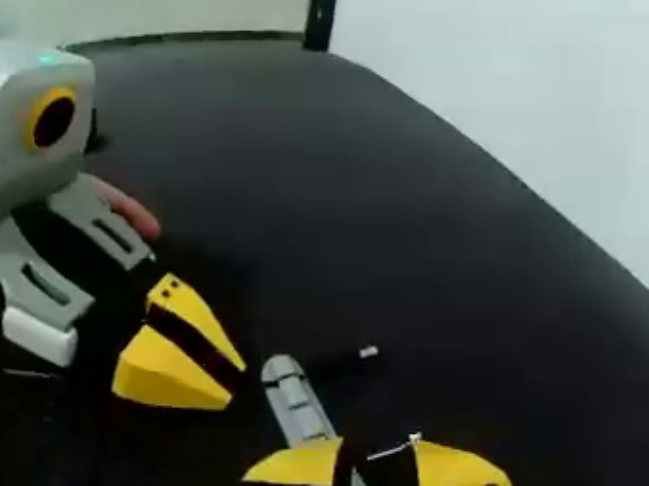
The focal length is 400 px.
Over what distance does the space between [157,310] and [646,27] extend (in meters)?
0.419

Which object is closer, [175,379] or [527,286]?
[175,379]

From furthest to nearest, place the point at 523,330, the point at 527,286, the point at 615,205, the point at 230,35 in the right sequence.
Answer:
1. the point at 230,35
2. the point at 615,205
3. the point at 527,286
4. the point at 523,330

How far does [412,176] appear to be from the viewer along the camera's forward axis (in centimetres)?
37.0

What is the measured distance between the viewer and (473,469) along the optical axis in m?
0.082

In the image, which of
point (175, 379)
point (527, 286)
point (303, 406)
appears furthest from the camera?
point (527, 286)

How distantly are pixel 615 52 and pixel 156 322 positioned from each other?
0.412 m

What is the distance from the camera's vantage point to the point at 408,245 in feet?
0.939

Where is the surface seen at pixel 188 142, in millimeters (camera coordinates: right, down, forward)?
(-138, -100, 382)

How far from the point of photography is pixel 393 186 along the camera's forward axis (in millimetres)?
352

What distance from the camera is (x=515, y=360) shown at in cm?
20.9

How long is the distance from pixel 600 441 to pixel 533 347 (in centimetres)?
7.4

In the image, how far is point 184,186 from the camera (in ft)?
1.040

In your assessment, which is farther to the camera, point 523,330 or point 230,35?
point 230,35

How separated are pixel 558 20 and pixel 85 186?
0.437 meters

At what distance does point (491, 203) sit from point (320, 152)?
0.171m

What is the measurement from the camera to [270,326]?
216 millimetres

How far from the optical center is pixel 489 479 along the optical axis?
7.7cm

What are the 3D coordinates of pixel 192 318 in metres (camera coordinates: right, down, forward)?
(-0.060, 0.033, 0.172)

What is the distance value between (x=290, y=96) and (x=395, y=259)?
0.332 metres

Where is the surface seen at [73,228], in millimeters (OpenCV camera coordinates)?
(-118, -7, 162)

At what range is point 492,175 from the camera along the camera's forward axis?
1.321 feet

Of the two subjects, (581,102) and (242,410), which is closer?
(242,410)
